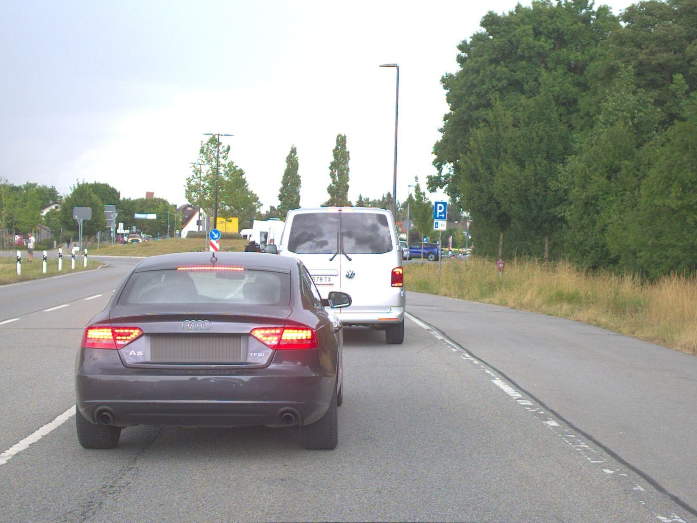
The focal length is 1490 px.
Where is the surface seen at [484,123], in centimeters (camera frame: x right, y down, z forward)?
(689, -694, 7565)

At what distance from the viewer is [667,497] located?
9040 mm

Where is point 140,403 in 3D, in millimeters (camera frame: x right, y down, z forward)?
(-1350, 913, 9691)

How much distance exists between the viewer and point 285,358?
31.6ft

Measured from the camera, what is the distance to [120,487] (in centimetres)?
912

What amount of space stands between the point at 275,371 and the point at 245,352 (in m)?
0.25

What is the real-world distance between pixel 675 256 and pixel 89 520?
30.0 m

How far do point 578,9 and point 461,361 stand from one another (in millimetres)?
58015

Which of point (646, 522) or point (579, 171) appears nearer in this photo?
point (646, 522)

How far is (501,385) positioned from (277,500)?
730cm

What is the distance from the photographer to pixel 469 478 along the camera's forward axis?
9.54 metres

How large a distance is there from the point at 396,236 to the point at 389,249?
208 mm

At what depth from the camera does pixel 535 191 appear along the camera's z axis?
179ft

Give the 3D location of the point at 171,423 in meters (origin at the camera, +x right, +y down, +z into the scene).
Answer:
(-1.15, 1.04, 9.68)

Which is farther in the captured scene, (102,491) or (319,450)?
(319,450)

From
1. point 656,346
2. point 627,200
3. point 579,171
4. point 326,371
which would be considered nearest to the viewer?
point 326,371

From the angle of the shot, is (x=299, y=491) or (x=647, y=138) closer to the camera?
(x=299, y=491)

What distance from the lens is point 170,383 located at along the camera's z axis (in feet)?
31.5

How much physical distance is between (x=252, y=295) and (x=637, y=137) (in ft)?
123

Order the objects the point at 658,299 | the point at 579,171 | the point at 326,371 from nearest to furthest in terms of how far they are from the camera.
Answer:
the point at 326,371 → the point at 658,299 → the point at 579,171

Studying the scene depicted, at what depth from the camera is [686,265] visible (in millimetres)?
35172

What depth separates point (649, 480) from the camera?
9.70 meters

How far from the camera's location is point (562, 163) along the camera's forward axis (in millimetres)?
54617
